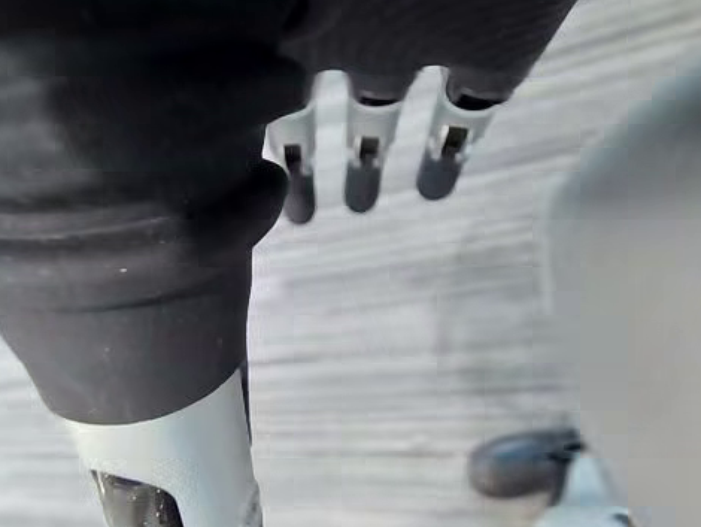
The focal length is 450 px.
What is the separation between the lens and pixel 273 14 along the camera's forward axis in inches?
1.93

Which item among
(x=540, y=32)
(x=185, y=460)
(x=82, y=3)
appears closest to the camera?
(x=82, y=3)

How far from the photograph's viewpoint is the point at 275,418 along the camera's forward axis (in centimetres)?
67.8

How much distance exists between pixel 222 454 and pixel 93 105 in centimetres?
5.3

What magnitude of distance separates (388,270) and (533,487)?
0.31 m

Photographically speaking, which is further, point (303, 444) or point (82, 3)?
point (303, 444)

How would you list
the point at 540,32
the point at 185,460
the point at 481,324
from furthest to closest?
the point at 481,324, the point at 540,32, the point at 185,460

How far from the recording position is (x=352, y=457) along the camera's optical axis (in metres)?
0.64

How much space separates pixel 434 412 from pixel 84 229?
60.9 centimetres

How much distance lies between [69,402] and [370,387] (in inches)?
23.53

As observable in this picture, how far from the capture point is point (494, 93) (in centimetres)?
10.6

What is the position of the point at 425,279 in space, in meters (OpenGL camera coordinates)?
(0.101, -0.022, -0.611)

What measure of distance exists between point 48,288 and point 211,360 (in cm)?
2.3

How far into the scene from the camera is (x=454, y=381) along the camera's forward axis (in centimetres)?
59.8

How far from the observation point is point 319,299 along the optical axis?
65.7 centimetres

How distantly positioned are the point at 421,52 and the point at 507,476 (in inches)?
22.86

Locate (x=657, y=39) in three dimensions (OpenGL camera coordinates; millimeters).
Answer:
(361, 265, -544)

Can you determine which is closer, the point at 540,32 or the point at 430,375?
the point at 540,32

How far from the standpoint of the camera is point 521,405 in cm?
57.4

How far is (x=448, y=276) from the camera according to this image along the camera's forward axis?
0.60 metres

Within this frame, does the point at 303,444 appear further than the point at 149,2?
Yes

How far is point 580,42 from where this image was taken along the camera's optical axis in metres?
0.57

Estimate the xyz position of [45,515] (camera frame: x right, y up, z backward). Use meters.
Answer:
(-0.578, -0.479, -0.829)
